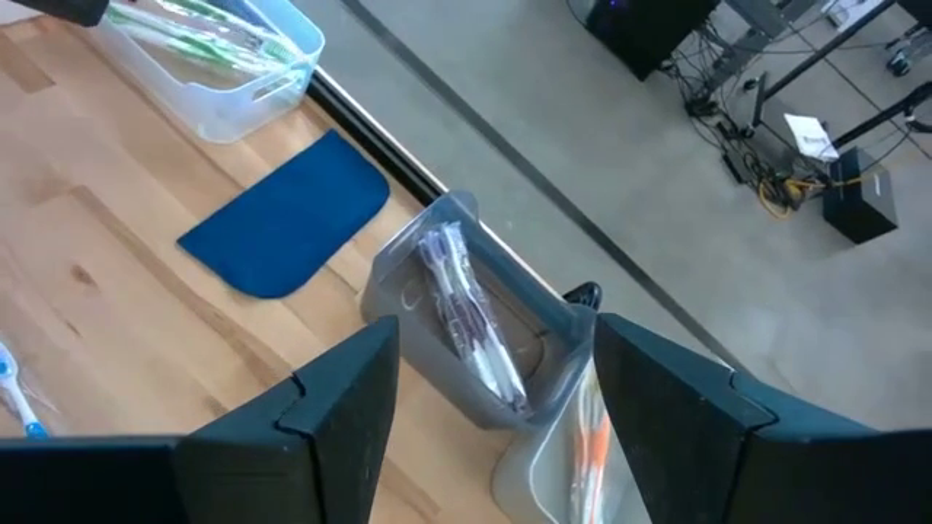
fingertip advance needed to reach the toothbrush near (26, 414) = 15.5 cm
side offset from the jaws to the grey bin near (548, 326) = 7.8 cm right
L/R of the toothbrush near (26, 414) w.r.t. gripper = left
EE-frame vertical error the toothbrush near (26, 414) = 14.7 cm down
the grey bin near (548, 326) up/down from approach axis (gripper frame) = 18.8 cm down
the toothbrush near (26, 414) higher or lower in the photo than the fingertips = lower
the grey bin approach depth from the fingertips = 34.6 cm
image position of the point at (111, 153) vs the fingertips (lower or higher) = higher
